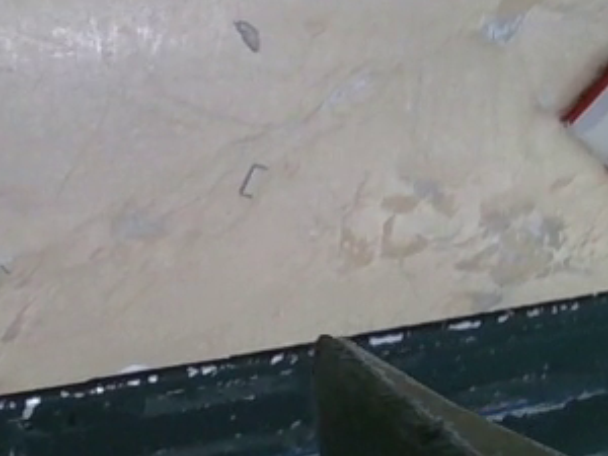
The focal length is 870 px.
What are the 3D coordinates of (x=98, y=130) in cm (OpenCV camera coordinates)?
(-6.9, -3.3, 28.6)

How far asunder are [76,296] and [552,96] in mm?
217

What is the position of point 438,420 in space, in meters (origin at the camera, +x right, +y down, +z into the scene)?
(0.015, 0.022, 0.108)

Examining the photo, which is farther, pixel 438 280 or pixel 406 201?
pixel 438 280

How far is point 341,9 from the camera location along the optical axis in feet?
1.031

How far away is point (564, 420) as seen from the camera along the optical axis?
1.710 feet

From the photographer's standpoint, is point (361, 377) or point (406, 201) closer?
point (361, 377)

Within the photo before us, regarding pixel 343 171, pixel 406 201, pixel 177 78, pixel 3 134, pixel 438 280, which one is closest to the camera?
pixel 3 134

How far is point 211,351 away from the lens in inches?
14.43

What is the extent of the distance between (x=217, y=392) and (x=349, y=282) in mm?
73

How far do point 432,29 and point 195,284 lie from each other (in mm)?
131

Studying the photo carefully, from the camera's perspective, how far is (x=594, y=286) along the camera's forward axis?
0.486m

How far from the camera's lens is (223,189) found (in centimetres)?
32.6

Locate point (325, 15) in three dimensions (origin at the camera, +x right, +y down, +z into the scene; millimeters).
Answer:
(6, -74, 312)

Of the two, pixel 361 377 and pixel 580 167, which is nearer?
pixel 361 377

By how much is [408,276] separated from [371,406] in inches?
11.27

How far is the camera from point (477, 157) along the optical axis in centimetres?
39.0

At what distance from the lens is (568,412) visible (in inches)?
20.47

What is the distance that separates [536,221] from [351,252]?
0.102m

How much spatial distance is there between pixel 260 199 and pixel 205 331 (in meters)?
0.061

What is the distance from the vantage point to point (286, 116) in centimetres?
32.5

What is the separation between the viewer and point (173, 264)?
1.088ft

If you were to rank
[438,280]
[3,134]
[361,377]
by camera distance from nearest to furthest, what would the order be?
[361,377] → [3,134] → [438,280]
